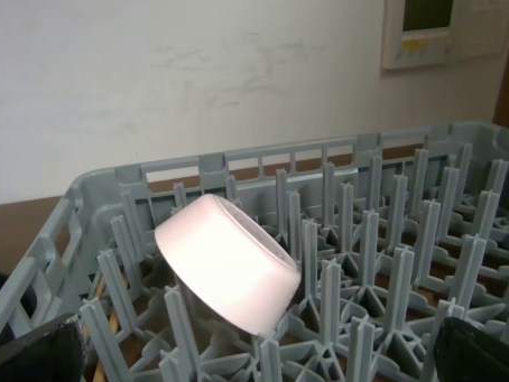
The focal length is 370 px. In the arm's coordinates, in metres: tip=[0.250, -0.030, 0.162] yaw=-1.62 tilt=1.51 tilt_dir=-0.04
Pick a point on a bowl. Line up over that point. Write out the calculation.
Bowl: at (230, 263)
Where the gripper would land: below the image
Error right in the image ≈ -0.024 m
Error up in the image ≈ 0.125 m
Image right, in the arm's axes = (cos(yaw), sin(yaw)) = (cos(-1.62), sin(-1.62)) = (-0.049, -0.999)
Image up, in the arm's axes = (-sin(yaw), cos(yaw)) = (0.999, -0.049)
Move = error right * image right + error up * image up = -0.024 * (-0.049, -0.999) + 0.125 * (0.999, -0.049) = (0.126, 0.018) m
Target = tip + move = (0.250, -0.030) + (0.126, 0.018) = (0.376, -0.012) m
Distance to move = sqrt(0.126^2 + 0.018^2) = 0.127 m
Already lined up (within 0.02 m)? 0.127 >= 0.02, so no
